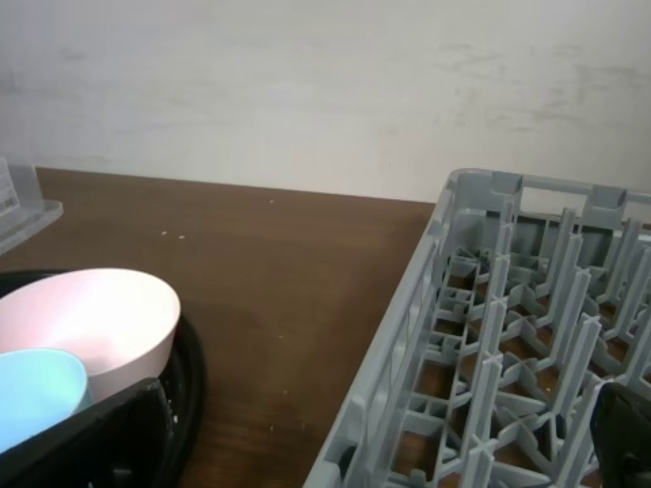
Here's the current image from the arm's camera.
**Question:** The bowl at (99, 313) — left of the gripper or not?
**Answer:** Yep.

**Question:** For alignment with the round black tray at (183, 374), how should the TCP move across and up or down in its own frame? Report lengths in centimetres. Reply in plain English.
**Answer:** The alignment correction needed for the round black tray at (183, 374) in the gripper frame is 13.2 centimetres left and 13.7 centimetres down.

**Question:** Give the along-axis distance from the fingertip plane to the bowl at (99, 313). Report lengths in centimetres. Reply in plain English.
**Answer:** For the fingertips to be even with the bowl at (99, 313), the arm must advance 21.5 centimetres.

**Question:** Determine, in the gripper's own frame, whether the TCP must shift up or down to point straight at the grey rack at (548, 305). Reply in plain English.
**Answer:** To aim directly at the grey rack at (548, 305), the end effector must shift, in its own frame, down.

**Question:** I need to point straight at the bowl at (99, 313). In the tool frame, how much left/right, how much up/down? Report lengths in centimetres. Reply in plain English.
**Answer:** Aligning the claw with the bowl at (99, 313) in the gripper frame takes 21.7 centimetres left and 12.2 centimetres down.

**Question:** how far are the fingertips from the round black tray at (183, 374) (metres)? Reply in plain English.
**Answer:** The Euclidean distance from the gripper fingertips to the round black tray at (183, 374) is 0.251 metres.

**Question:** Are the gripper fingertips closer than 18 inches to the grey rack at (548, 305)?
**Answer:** Yep.

